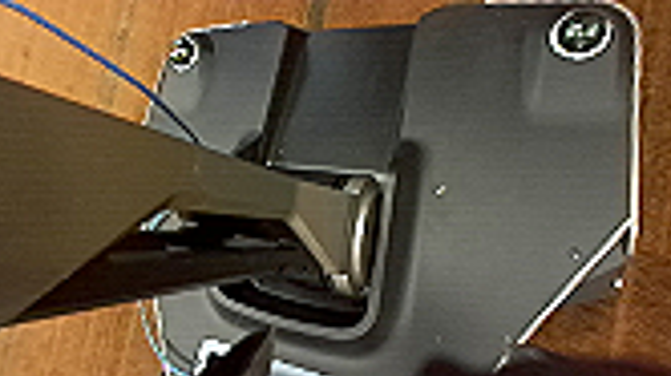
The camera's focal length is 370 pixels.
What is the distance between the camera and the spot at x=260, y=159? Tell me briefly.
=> I'd say 50.1 cm.
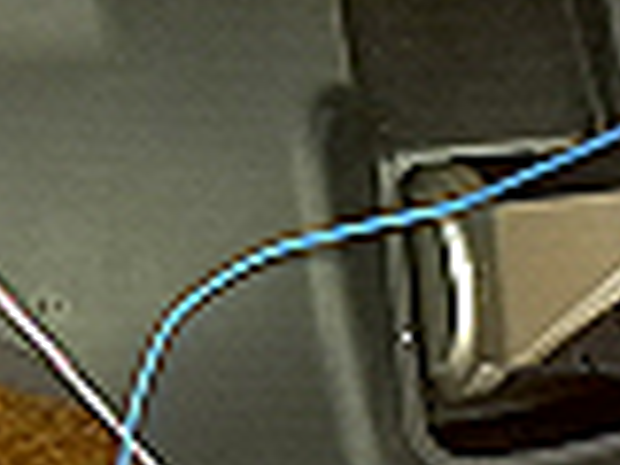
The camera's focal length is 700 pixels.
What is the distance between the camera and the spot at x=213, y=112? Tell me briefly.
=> I'd say 40.1 cm.
